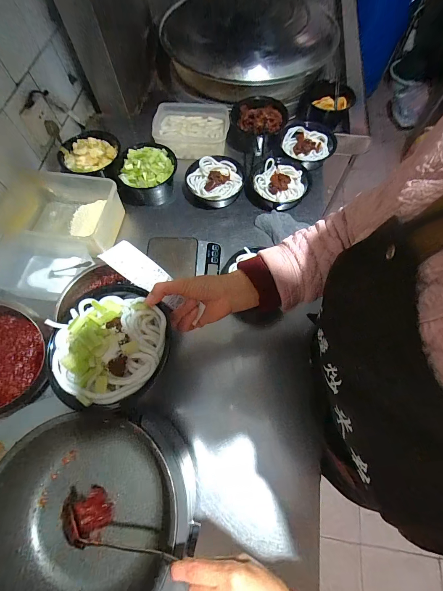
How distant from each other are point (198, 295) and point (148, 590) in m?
0.450

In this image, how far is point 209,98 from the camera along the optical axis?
1025 mm

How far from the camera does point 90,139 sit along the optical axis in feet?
2.536

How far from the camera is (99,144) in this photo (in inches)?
30.56

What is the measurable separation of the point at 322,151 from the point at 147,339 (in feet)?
2.660

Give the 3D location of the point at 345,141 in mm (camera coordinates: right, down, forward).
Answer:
(440, -548, 964)

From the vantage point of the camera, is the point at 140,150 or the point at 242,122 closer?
the point at 140,150

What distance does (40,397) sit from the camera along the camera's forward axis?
0.527 m

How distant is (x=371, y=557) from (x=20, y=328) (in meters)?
1.566

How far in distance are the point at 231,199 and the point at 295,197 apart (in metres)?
0.182

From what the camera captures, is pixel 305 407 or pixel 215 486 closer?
pixel 215 486

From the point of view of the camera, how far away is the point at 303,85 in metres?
0.983

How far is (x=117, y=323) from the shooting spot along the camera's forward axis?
0.366 metres

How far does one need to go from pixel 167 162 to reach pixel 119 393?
650mm

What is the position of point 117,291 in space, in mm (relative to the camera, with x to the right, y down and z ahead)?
(-150, -6, 394)

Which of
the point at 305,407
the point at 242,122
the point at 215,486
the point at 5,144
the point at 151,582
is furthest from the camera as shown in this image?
the point at 242,122

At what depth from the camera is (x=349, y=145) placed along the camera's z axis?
38.51 inches

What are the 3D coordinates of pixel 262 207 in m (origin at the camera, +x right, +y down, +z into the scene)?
(0.119, -0.258, 0.797)

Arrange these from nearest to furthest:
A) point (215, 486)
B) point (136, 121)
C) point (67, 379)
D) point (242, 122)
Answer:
1. point (67, 379)
2. point (215, 486)
3. point (242, 122)
4. point (136, 121)

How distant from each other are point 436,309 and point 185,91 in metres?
1.223

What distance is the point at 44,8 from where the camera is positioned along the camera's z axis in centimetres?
73.3

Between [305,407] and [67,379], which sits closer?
[67,379]

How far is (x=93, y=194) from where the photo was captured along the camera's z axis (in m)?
0.777
